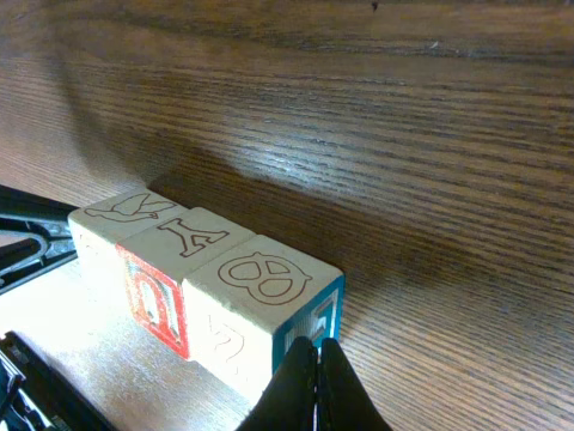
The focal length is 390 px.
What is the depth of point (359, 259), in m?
0.101
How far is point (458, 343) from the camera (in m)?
0.092
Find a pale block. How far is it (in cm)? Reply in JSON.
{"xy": [179, 244], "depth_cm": 11.2}
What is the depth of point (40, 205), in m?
0.134
